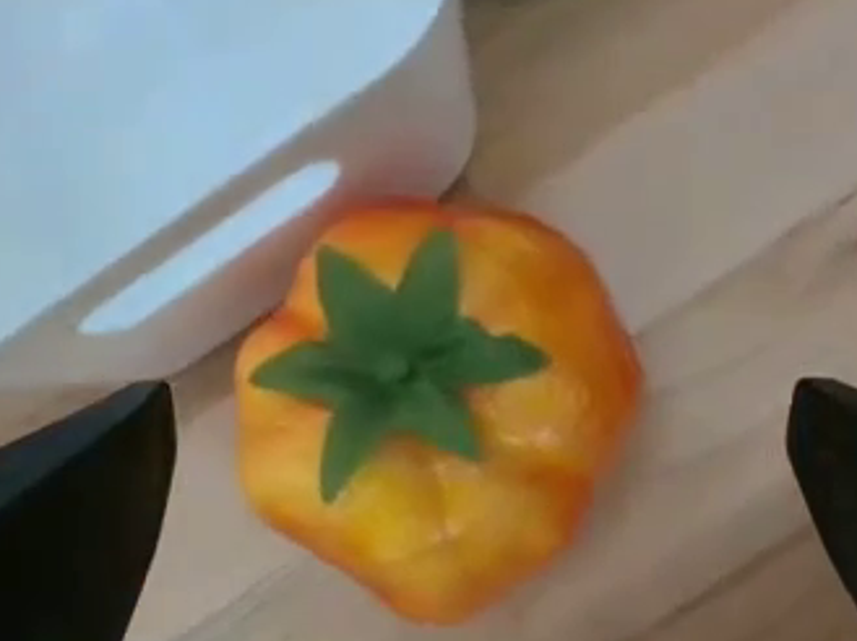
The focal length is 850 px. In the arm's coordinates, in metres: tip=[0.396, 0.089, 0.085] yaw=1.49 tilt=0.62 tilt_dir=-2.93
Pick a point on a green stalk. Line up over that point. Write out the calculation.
Green stalk: pixel (438, 402)
Going straight down, the gripper lands at: (504, 437)
Error right in the picture ≈ -0.010 m
Error up in the picture ≈ 0.005 m
Picture right, in the arm's axes = (cos(yaw), sin(yaw)) = (cos(1.49), sin(1.49)) = (0.081, 0.997)
Picture up, in the arm's axes = (-sin(yaw), cos(yaw)) = (-0.997, 0.081)
Move = error right × picture right + error up × picture up = -0.010 × (0.081, 0.997) + 0.005 × (-0.997, 0.081) = (-0.006, -0.010) m
Target = tip + move = (0.396, 0.089) + (-0.006, -0.010) = (0.390, 0.079) m
Distance to move = √((-0.006)² + (-0.010)²) = 0.012 m
Already lined up (within 0.02 m)? 0.012 < 0.02, so yes
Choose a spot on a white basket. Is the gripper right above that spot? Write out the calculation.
White basket: pixel (84, 63)
Going straight down, the gripper lands at: (504, 437)
Error right in the picture ≈ -0.123 m
Error up in the picture ≈ 0.111 m
Picture right, in the arm's axes = (cos(yaw), sin(yaw)) = (cos(1.49), sin(1.49)) = (0.081, 0.997)
Picture up, in the arm's axes = (-sin(yaw), cos(yaw)) = (-0.997, 0.081)
Move = error right × picture right + error up × picture up = -0.123 × (0.081, 0.997) + 0.111 × (-0.997, 0.081) = (-0.121, -0.114) m
Target = tip + move = (0.396, 0.089) + (-0.121, -0.114) = (0.275, -0.025) m
Distance to move = √((-0.121)² + (-0.114)²) = 0.166 m
Lined up (within 0.02 m)? 0.166 ≥ 0.02, so no
